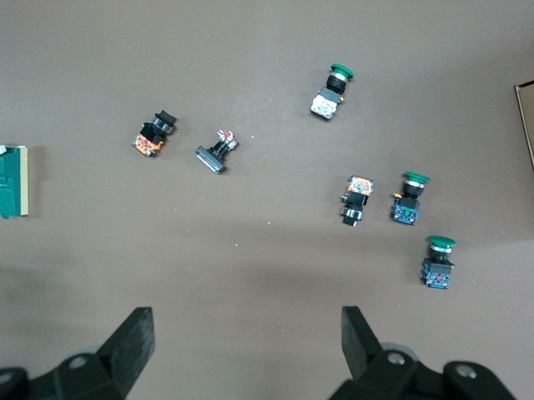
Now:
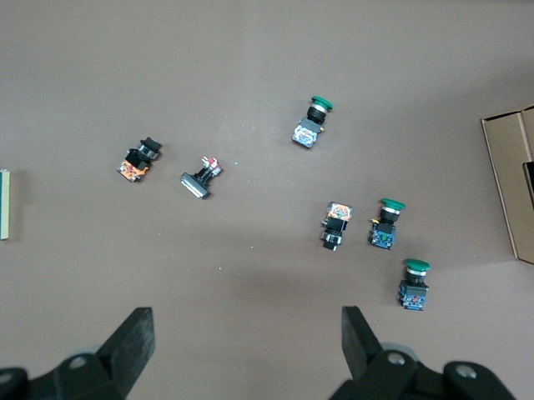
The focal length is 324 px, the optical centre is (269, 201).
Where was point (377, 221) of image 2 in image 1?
[400, 195]
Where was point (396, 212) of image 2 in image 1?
[420, 185]
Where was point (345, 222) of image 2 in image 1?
[365, 197]
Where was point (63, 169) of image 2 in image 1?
[79, 145]
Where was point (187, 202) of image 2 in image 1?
[203, 177]
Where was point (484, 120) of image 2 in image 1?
[518, 87]
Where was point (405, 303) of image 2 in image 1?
[428, 281]
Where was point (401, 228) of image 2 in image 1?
[425, 203]
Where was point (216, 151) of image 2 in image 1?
[232, 124]
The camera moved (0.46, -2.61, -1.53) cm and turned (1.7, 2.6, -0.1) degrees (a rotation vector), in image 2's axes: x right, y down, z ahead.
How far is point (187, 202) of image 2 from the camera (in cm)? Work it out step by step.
In image 1: (203, 177)
Lens distortion: small
Corrected for the turn = (203, 177) rotated by (-1.7, -2.6, 0.1) degrees = (188, 186)
Parallax in y = 186 − 202 = -16 px
Pixels from centre = 186 − 201 = -15 px
Depth = (focal length × move down − pixels from centre × move ahead) / parallax = (324 × (-2.61) − (-15) × (-1.53)) / (-16) = (-845.64 − 22.95) / (-16) = -868.59 / (-16) = 54.3 cm
